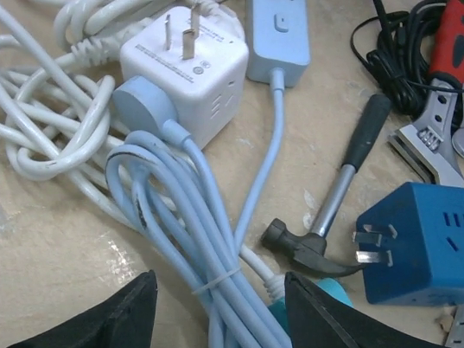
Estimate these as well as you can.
The white plug, as compared with the blue adapter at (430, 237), is found further to the left in the image.
Sliding the white plug over to the blue adapter would move it in the image in this vertical direction: down.
